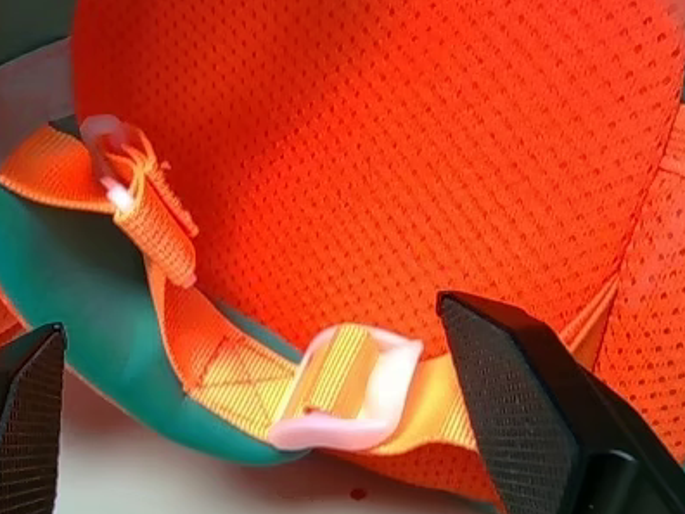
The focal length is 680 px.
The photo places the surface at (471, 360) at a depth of 0.128 m.
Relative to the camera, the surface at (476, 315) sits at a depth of 0.123 m.
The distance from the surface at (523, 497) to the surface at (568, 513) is 0.013 m.
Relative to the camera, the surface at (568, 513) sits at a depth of 0.093 m.
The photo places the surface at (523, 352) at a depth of 0.107 m.
